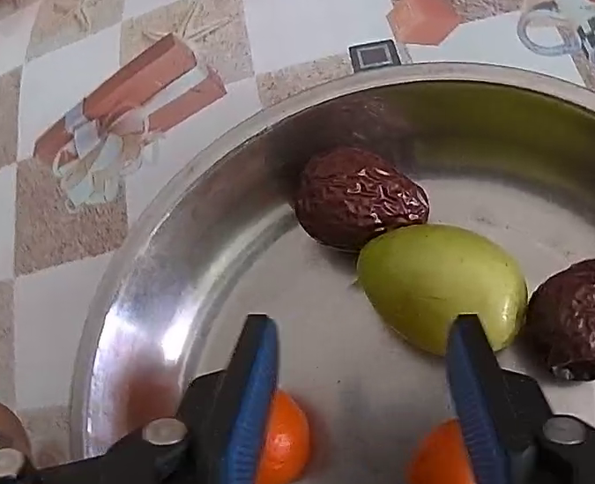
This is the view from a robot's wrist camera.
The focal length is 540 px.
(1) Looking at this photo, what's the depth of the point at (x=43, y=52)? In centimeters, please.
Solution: 27.2 centimetres
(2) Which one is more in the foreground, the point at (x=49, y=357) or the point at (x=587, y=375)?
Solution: the point at (x=587, y=375)
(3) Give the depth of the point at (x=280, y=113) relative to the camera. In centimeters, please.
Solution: 18.5 centimetres
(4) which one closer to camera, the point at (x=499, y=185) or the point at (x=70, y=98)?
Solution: the point at (x=499, y=185)
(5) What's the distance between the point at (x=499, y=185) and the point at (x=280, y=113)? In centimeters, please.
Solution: 8.3 centimetres
